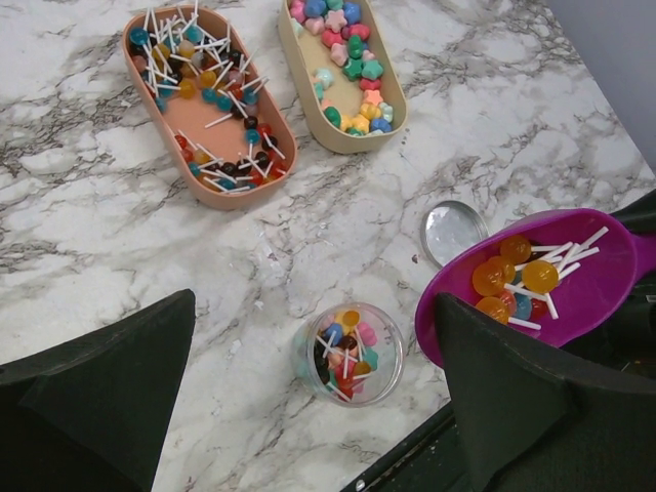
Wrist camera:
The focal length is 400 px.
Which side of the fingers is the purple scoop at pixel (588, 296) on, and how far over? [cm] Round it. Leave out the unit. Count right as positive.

13

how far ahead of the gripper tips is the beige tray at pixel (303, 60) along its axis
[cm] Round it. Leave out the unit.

32

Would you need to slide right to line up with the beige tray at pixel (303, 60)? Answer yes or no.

no

